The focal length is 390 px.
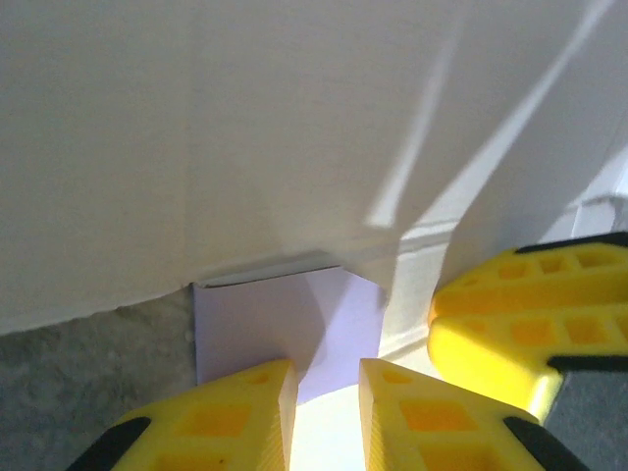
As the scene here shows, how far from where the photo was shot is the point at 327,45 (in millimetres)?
81

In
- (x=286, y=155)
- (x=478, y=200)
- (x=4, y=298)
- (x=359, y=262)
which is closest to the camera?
(x=4, y=298)

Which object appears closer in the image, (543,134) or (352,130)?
(352,130)

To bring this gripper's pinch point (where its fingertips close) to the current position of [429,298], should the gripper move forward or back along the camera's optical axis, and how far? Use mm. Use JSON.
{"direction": "forward", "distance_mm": 41}

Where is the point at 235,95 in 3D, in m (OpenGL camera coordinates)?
(-0.016, 0.026, -0.072)

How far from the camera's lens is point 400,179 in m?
0.107

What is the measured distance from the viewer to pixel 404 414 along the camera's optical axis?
0.068 m

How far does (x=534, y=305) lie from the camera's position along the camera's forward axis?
0.119 metres

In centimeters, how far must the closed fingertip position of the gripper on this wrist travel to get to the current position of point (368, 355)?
2.8

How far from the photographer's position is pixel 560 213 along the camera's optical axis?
18.5 cm

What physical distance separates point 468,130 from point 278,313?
81 millimetres

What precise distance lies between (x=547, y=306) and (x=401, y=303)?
0.044 meters

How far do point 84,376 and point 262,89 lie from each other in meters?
0.063

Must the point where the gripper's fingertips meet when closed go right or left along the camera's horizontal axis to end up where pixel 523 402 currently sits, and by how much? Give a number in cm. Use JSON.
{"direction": "right", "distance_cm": 4.8}

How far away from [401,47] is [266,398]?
0.278 feet

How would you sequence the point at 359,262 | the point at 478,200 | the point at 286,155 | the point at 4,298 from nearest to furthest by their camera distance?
the point at 4,298, the point at 286,155, the point at 359,262, the point at 478,200

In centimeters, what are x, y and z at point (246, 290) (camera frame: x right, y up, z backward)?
(-1.6, -1.2, -8.5)

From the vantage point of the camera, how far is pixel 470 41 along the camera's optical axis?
109 millimetres

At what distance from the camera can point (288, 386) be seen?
0.274 ft

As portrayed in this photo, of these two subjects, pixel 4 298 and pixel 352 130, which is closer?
pixel 4 298

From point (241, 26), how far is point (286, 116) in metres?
0.018

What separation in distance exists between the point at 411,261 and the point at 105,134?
0.296 feet

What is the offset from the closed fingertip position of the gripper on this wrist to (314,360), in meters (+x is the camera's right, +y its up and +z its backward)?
(-0.002, 0.002, -0.011)

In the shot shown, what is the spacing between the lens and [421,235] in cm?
12.0

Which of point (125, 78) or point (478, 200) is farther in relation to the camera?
point (478, 200)

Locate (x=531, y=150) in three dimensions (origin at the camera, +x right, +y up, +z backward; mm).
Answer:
(83, 33, -149)

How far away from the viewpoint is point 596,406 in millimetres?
86
